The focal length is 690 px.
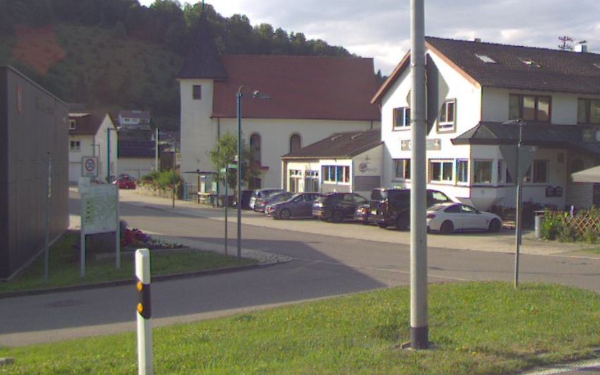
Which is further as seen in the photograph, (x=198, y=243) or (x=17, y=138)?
(x=198, y=243)

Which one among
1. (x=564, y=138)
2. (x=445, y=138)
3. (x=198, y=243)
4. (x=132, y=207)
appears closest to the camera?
(x=198, y=243)

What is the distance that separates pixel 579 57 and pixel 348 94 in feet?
95.7

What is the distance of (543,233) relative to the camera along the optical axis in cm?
2804

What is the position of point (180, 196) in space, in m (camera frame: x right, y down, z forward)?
(-9.92, 0.68, 57.46)

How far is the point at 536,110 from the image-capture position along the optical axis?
3849 cm

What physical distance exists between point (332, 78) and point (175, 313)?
58816 mm

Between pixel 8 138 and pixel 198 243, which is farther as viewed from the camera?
pixel 198 243

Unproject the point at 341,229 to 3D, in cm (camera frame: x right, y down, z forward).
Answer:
(193, 185, 3164)

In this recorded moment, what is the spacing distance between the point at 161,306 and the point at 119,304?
1120 millimetres

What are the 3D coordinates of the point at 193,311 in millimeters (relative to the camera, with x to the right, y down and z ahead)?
(-1962, 2199, 12725)

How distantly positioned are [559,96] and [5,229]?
29296mm

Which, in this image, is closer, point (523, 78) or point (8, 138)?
point (8, 138)

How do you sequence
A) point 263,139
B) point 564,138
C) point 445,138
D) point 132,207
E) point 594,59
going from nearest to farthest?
point 564,138 → point 445,138 → point 594,59 → point 132,207 → point 263,139

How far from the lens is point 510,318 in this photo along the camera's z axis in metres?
8.96

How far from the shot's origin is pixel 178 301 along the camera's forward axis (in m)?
13.8

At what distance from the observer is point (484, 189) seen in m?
34.2

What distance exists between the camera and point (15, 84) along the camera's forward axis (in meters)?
20.5

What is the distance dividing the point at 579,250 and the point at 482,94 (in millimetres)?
14907

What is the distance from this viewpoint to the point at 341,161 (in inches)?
1763

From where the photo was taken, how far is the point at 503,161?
39.5 feet

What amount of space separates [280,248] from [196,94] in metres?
49.7

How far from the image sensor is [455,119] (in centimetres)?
3687
